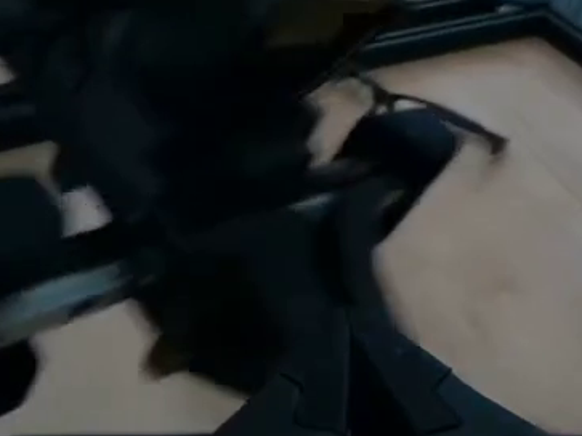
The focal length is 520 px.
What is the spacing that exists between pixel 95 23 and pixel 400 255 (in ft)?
0.70

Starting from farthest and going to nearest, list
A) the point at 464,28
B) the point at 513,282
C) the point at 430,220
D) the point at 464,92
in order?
the point at 464,28, the point at 464,92, the point at 430,220, the point at 513,282

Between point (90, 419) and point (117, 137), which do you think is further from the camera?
point (90, 419)

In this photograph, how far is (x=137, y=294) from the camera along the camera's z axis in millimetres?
128

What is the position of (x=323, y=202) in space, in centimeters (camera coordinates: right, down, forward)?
(0.8, -0.4, 13.5)

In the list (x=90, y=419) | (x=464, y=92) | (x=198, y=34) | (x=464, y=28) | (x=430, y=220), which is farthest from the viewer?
(x=464, y=28)

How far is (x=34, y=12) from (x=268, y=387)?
13.5 centimetres

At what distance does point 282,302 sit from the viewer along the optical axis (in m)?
0.12

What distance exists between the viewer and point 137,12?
0.13 meters

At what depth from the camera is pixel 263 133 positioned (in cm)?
13.9

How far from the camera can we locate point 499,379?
243 mm

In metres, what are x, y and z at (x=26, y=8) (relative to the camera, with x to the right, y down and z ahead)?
(-0.076, -0.060, 0.152)

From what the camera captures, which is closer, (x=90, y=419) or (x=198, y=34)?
(x=198, y=34)

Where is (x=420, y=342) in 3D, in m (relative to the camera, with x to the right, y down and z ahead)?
(0.066, 0.063, 0.261)

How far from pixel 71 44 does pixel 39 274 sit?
72mm

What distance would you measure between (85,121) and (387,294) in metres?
0.09

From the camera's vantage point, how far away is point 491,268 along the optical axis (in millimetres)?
291

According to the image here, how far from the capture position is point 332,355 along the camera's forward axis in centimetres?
8.0

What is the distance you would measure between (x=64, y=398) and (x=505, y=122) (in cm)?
34.2

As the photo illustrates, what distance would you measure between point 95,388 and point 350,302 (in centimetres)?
18.5

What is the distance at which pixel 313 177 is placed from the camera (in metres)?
0.14

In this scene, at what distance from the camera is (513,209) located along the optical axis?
323 millimetres

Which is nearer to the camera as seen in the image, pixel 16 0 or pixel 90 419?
pixel 16 0
